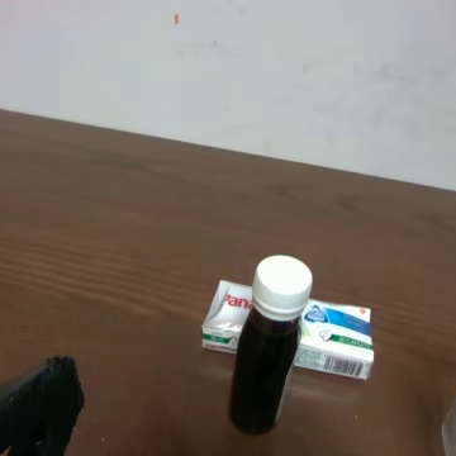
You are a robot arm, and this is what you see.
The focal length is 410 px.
[request] With the camera turning leftward, would whatever is at the centre of the current view leave the shot earlier or later than the Panadol box located at (336, 350)?
[reply] later
[request] Sorting detections by x ascending, would the Panadol box located at (336, 350) come after or before an object sitting exactly at the image centre?
[reply] after
